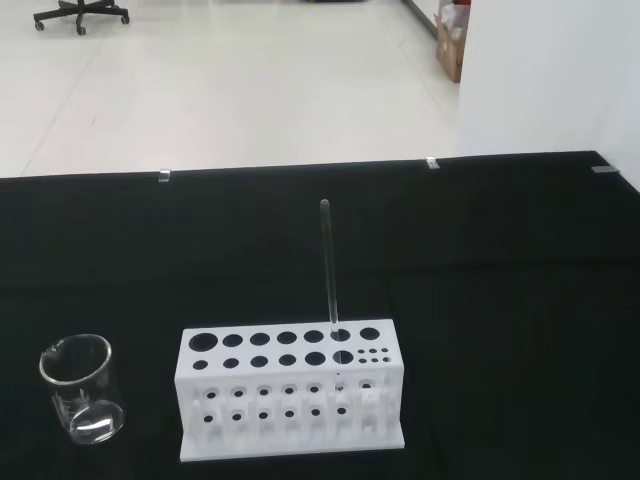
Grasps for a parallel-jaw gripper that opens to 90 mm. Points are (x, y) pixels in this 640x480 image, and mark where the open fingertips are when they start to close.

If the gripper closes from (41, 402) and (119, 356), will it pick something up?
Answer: Yes

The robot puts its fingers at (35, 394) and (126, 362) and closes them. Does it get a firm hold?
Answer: Yes

